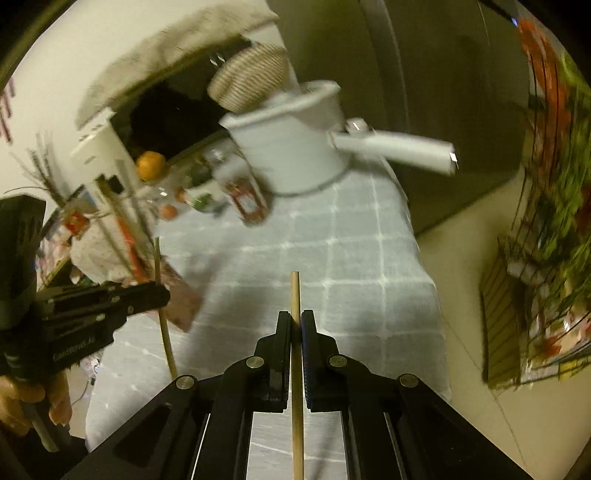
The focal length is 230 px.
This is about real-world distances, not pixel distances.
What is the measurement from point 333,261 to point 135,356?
0.38 m

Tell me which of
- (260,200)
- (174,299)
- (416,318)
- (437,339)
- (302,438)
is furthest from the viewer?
(260,200)

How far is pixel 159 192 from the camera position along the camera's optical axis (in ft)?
1.67

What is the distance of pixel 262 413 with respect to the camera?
20.5 cm

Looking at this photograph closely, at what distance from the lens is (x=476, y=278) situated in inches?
20.09

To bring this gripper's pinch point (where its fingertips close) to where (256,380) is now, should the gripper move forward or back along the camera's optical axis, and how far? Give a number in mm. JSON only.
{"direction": "back", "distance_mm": 55}

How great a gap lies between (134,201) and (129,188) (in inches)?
2.29

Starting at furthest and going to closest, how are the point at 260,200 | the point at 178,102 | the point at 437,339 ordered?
1. the point at 178,102
2. the point at 260,200
3. the point at 437,339

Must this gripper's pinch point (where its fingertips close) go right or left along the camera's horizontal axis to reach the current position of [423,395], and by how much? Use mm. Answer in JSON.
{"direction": "right", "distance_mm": 42}

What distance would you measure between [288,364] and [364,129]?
346 millimetres

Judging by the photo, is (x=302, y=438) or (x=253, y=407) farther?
(x=302, y=438)

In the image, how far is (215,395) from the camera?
0.198 feet

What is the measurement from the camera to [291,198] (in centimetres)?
43.2

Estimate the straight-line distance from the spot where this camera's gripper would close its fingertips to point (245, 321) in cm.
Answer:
18.3

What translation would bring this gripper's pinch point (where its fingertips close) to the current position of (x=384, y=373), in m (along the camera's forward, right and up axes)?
(0.068, 0.087, -0.079)

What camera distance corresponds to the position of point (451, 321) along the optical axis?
18.53 inches

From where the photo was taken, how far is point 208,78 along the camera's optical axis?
416 millimetres

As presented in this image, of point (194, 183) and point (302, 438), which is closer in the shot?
point (302, 438)

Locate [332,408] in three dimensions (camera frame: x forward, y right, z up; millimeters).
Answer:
(69, 13, -54)

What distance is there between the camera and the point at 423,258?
0.61m

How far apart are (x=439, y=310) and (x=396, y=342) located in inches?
2.60

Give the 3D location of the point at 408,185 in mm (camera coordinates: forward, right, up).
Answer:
(498, 276, 183)

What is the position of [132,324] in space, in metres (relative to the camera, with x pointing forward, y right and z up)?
(0.351, -0.325, -0.128)

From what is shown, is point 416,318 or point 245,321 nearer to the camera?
point 416,318

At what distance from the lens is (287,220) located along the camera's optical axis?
1.292ft

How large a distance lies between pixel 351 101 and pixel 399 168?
0.24 meters

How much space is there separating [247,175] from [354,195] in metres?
0.19
